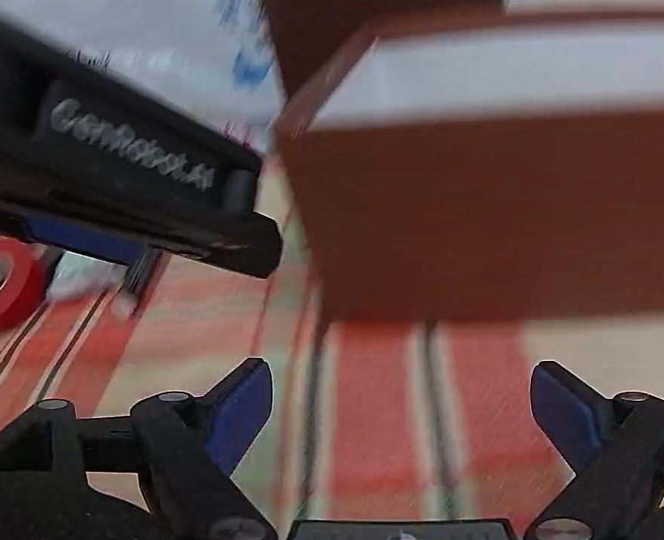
Determine whether the surface at column 343, row 420 or the surface at column 491, row 463 is closer to the camera.
(1) the surface at column 343, row 420
(2) the surface at column 491, row 463
(2) the surface at column 491, row 463
what depth is the surface at column 98, row 18 at
(1) 65.0 cm
(2) 42.1 cm
(2) 42.1 cm
Is the surface at column 291, row 116 nearer the camera than the surface at column 533, row 213 is?
(1) No
(2) Yes
(1) No
Does the gap between the lens and the surface at column 562, row 326 exceed 44 cm?
(1) No
(2) Yes
(1) No
Depth of the surface at column 477, row 359 from the viewer?
(1) 37.2 cm
(2) 21.3 cm
(2) 21.3 cm
how far is it the surface at column 343, row 420 to the surface at column 98, row 18
(1) 40.9 cm
(2) 27.9 cm
(1) 40.9 cm
Can you measure the surface at column 477, row 359 to the surface at column 533, row 213?
(1) 3.5 cm
(2) 6.7 cm
(2) 6.7 cm
Please give distance of the surface at column 562, row 326 from the surface at column 491, row 463.
(1) 10.1 cm
(2) 6.7 cm
(2) 6.7 cm
